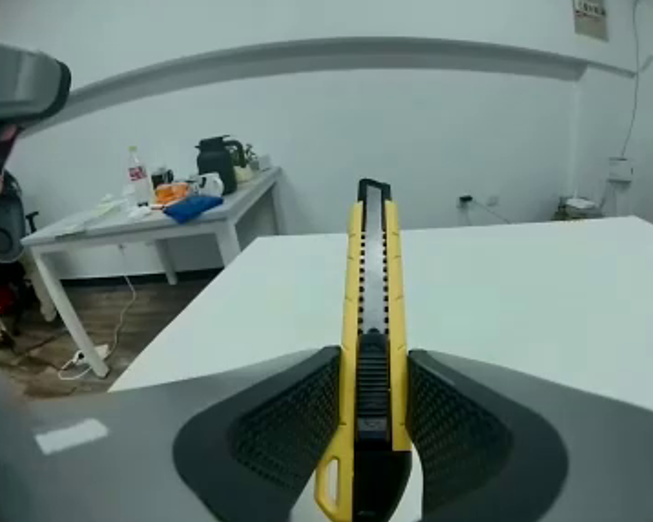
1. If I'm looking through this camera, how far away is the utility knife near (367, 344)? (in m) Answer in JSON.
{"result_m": 0.111}
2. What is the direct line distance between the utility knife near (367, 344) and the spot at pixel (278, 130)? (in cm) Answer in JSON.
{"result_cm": 173.9}
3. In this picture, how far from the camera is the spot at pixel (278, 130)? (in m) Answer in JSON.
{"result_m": 1.604}
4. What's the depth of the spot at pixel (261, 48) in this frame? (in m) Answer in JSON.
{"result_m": 1.341}
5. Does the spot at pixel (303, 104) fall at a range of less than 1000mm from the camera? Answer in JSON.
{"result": false}
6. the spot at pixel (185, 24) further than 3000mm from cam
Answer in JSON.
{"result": false}
